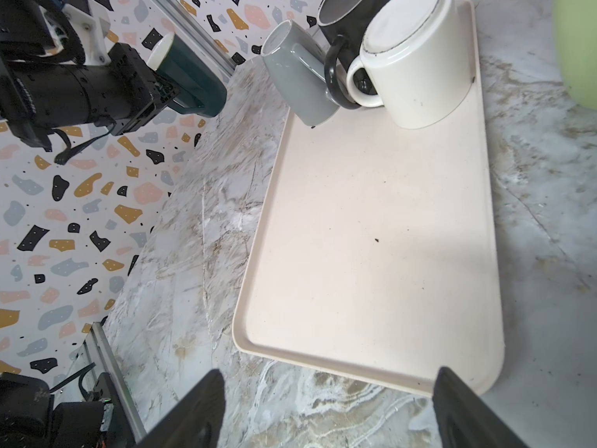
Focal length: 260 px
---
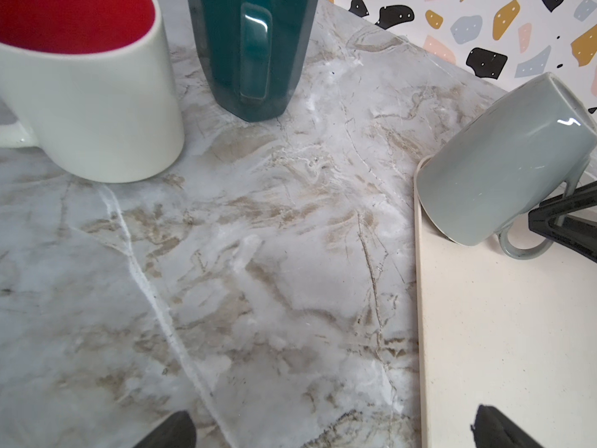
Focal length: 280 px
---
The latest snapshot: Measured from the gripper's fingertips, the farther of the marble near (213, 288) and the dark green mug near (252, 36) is the dark green mug.
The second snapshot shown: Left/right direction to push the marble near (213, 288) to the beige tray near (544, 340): right.
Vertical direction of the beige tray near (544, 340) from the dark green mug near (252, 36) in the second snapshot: down
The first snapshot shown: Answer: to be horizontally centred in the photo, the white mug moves left.
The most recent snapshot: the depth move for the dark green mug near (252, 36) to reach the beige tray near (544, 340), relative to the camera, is farther
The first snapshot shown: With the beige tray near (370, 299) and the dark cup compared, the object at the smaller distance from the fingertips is the beige tray.
